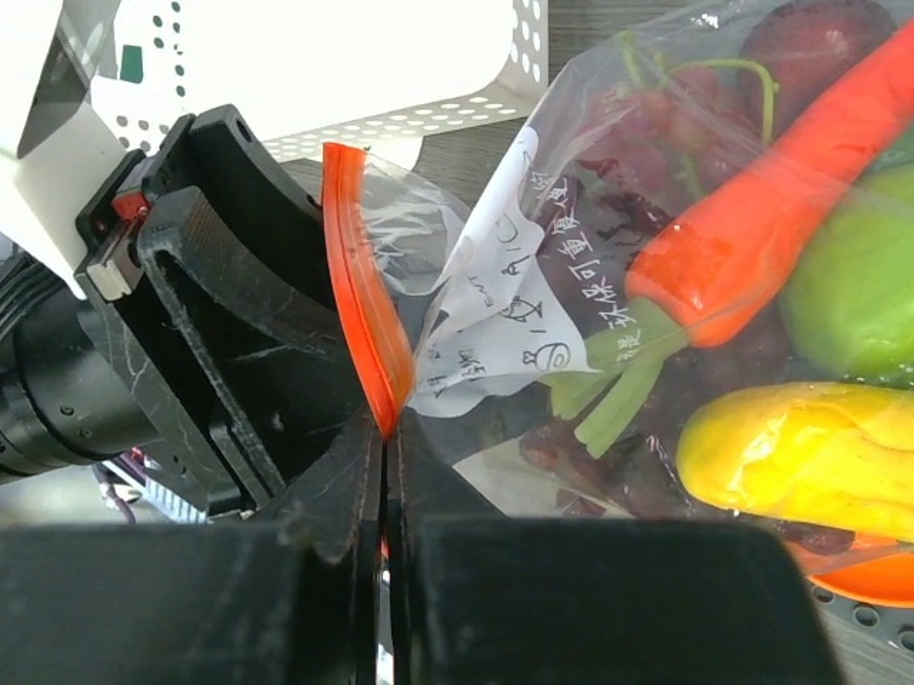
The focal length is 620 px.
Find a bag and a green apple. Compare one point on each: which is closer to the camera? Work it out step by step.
Bag: pixel (677, 338), depth ≈ 22.9 cm
Green apple: pixel (891, 288), depth ≈ 20.0 cm
Depths: 20.0 < 22.9
Answer: green apple
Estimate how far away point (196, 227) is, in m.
0.129
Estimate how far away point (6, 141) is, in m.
0.120
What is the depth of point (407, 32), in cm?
35.9
